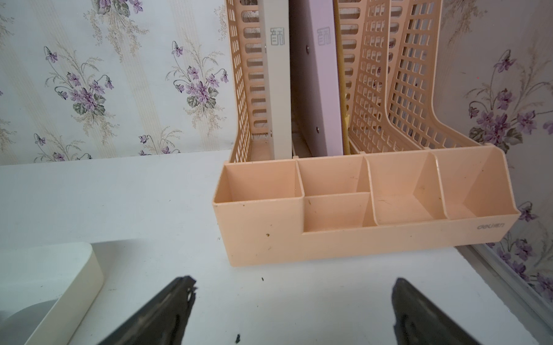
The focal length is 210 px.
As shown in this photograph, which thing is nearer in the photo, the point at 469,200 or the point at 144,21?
the point at 469,200

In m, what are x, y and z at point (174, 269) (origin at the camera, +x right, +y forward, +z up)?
(-0.115, 0.240, -0.102)

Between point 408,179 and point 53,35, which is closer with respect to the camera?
point 408,179

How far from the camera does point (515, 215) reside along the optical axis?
209 mm

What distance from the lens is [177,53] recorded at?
16.11 inches

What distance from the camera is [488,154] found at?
23.6cm

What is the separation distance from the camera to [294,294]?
0.210 meters

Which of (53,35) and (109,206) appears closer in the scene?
(109,206)

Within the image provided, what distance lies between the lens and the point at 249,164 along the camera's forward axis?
236 mm

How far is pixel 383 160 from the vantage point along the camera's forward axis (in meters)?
0.239

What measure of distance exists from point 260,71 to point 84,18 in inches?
12.43

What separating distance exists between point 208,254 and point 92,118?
1.382ft

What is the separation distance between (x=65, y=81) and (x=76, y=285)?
1.370 feet

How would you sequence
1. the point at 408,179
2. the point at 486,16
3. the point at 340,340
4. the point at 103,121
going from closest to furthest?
the point at 340,340, the point at 408,179, the point at 486,16, the point at 103,121

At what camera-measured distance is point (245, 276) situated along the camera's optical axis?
0.228m

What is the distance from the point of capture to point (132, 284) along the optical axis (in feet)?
0.754

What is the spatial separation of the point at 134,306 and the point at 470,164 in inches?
15.78

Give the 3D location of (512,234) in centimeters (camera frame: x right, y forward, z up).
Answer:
(31.4, 26.2, -7.7)

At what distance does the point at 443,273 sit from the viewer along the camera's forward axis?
0.216m

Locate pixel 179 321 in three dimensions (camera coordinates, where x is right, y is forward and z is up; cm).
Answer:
(-4.1, 8.9, -5.8)

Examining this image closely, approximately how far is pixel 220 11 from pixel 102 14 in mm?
203

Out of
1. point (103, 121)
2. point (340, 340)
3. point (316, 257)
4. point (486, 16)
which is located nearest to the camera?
point (340, 340)

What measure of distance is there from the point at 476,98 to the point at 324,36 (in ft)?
0.934
